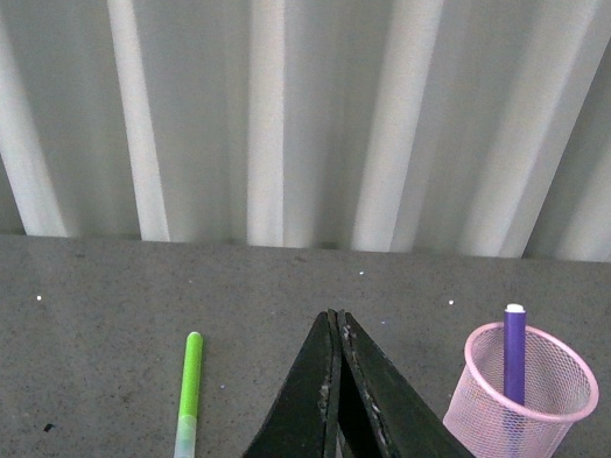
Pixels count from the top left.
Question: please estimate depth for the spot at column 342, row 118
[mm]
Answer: About 572 millimetres

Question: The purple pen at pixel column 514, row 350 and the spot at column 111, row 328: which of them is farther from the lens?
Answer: The spot at column 111, row 328

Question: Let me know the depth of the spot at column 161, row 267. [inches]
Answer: About 22.7 inches

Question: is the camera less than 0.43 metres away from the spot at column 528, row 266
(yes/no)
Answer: No

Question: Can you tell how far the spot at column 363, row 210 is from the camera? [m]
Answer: About 0.625 metres

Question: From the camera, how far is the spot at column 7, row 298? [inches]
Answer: About 19.8 inches

